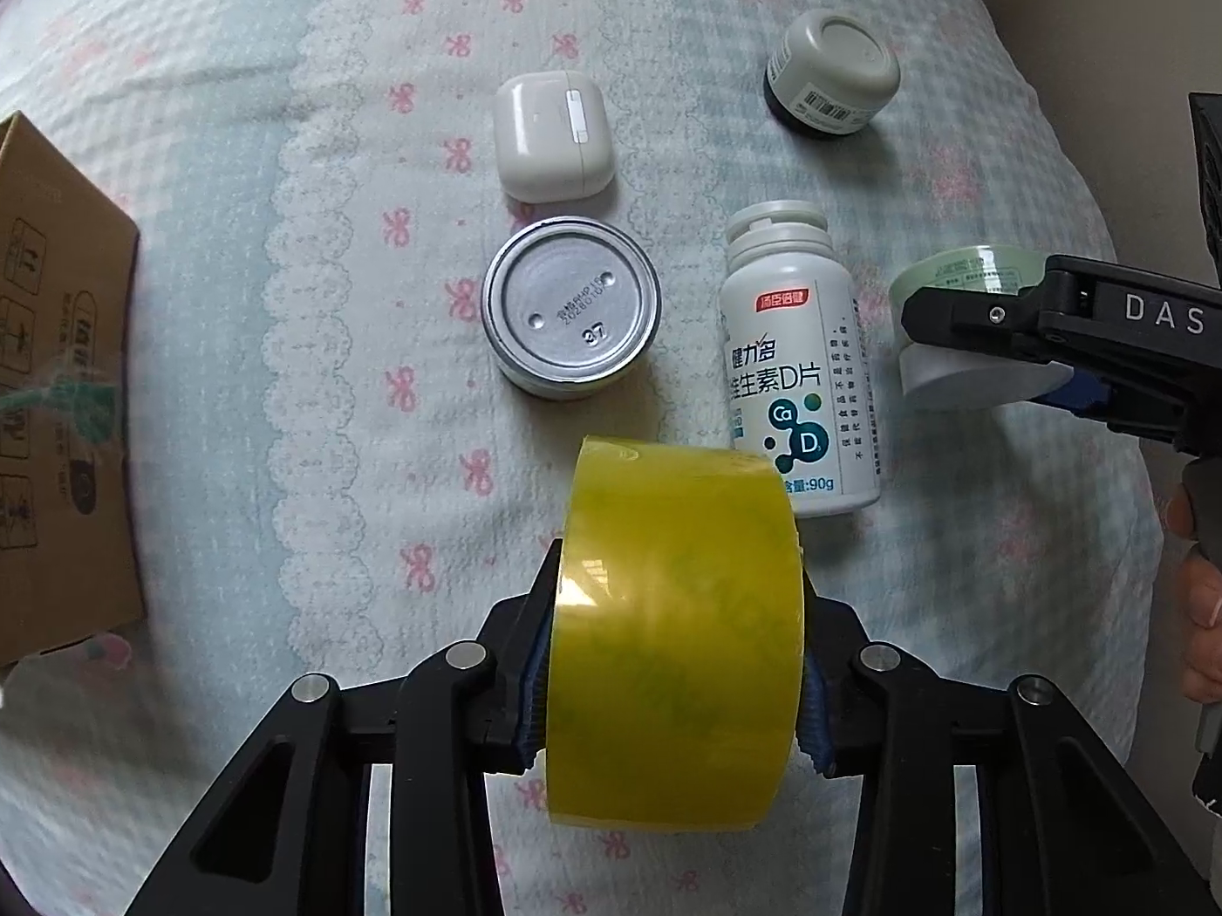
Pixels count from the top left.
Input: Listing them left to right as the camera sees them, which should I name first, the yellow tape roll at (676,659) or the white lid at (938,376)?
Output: the yellow tape roll
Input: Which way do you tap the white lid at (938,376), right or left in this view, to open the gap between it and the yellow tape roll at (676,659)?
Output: right
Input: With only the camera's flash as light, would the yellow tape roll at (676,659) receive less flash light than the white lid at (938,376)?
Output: no
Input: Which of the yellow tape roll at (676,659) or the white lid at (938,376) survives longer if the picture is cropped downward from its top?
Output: the yellow tape roll
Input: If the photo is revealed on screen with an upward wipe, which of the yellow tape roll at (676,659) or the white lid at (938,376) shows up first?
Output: the yellow tape roll
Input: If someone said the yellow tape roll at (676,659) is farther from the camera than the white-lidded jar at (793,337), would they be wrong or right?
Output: wrong
